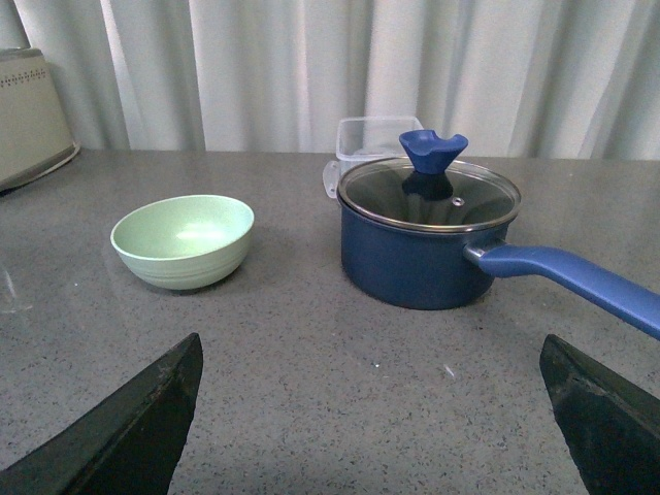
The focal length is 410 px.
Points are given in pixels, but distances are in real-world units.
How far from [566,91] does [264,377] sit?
727 mm

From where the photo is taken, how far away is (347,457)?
0.826 ft

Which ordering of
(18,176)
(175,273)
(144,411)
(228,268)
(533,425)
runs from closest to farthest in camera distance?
(144,411) → (533,425) → (175,273) → (228,268) → (18,176)

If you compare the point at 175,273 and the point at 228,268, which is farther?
the point at 228,268

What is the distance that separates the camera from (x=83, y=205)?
572 mm

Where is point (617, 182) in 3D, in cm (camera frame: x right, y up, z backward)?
(45.4, 11.1, -64.3)

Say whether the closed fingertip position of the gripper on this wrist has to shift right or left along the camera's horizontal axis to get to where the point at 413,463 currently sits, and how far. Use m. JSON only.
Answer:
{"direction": "right", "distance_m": 0.042}

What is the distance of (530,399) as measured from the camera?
0.288 m

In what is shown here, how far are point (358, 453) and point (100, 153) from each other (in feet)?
2.491

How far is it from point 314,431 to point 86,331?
22.1cm

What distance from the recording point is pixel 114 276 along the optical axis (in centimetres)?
42.0

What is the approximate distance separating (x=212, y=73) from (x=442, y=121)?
417mm

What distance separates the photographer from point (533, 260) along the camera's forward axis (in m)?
0.280

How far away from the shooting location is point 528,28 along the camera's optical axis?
629 mm

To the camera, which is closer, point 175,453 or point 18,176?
point 175,453

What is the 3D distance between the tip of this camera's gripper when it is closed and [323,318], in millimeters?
266

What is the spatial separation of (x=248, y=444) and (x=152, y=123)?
0.668 meters

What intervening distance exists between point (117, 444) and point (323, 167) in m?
0.657

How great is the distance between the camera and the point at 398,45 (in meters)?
0.656

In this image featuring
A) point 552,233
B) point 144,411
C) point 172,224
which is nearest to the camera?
point 144,411

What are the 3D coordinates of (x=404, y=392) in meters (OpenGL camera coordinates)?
(0.053, -0.100, -0.293)

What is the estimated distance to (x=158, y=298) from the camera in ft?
1.272

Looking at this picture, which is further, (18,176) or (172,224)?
(18,176)

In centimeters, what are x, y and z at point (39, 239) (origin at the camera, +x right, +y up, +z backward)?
(-34.9, 1.5, -48.8)

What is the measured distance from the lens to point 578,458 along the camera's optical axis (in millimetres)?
87

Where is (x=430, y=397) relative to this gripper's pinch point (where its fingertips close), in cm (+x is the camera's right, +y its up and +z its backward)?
(6.3, -8.0, -19.0)

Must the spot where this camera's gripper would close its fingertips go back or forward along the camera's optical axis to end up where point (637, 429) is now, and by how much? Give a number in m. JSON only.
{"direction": "back", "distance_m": 0.028}
